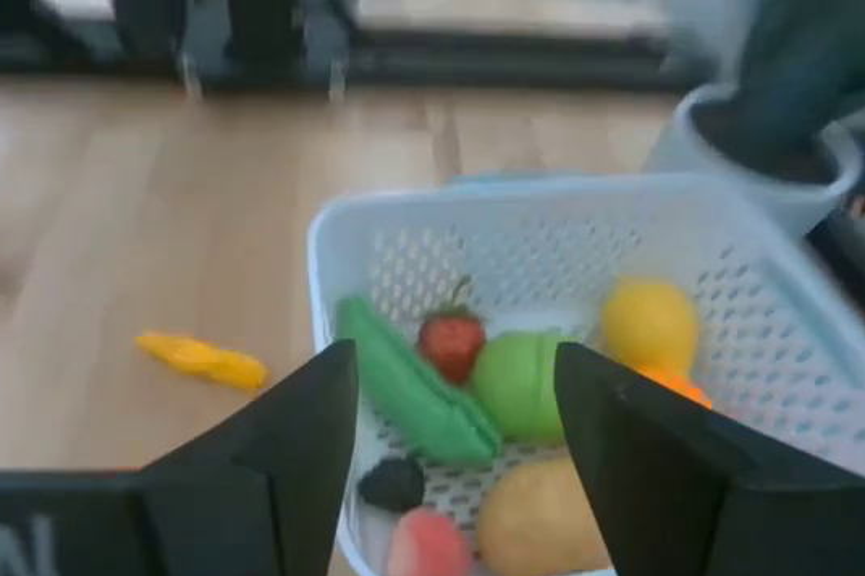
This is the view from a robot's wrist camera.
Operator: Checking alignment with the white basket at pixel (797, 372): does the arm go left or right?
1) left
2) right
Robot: 2)
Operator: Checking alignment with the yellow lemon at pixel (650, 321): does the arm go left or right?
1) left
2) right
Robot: 2)
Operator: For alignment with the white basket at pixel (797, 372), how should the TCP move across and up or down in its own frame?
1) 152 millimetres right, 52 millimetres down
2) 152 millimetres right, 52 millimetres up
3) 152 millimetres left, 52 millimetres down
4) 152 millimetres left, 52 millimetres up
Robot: 1)
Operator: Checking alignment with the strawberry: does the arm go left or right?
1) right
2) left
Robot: 1)
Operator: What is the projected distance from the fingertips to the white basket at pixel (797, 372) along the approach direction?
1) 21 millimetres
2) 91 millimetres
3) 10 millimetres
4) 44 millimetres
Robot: 2)
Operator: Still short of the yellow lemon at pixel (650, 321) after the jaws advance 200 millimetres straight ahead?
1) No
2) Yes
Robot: 1)
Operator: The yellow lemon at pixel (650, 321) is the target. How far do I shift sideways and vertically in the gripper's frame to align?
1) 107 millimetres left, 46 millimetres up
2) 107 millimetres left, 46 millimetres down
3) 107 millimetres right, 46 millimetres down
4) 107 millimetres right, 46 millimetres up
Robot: 3)
